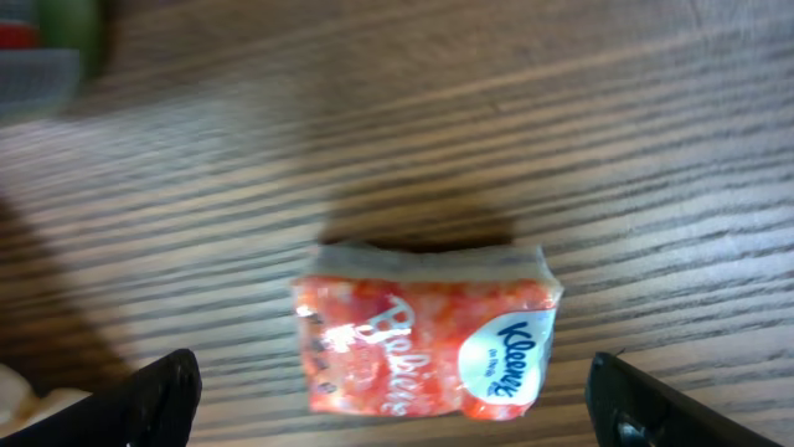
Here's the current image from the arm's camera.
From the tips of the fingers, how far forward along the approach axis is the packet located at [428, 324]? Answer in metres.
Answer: 0.013
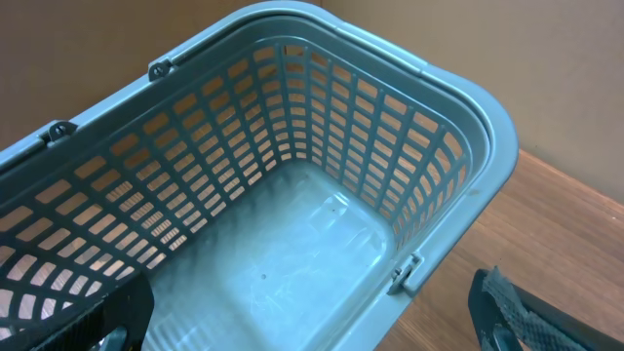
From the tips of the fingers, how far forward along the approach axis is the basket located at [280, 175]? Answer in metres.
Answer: 0.395
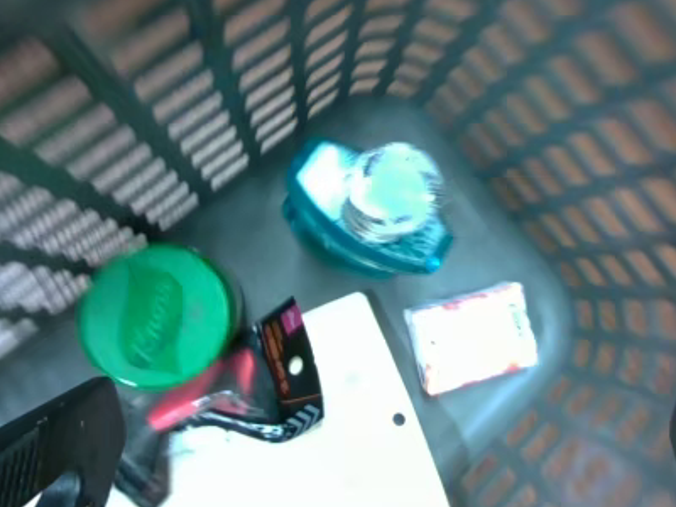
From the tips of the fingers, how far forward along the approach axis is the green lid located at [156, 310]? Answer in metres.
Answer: 0.133
